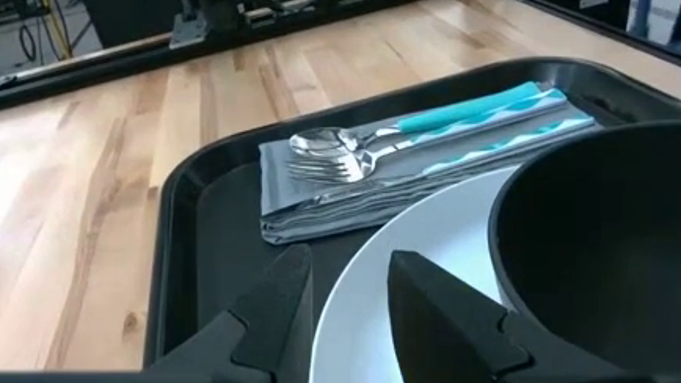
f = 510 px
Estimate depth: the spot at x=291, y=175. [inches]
about 14 in
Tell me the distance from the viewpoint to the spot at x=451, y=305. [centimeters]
about 8 cm
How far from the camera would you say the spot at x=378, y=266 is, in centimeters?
about 25 cm
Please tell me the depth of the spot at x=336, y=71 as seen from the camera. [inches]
about 21 in
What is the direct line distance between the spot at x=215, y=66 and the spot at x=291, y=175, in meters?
about 0.31 m
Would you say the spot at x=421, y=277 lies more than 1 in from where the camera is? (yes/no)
yes
